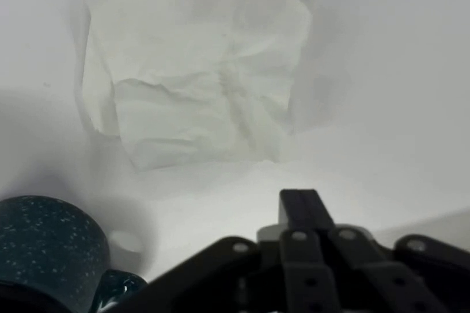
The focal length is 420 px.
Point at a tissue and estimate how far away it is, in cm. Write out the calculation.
Position in the image: (198, 60)
Edge pixels: (86, 53), (296, 69)
Size in pixels = √((296 - 86)² + (69 - 53)²) = 211 px
Real size ≈ 12.5 cm
Distance = focal length · real size / size in pixels = 420 · 12.5 / 211 = 24.9 cm
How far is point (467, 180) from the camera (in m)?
0.31
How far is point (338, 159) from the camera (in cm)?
29.1
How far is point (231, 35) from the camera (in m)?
0.24
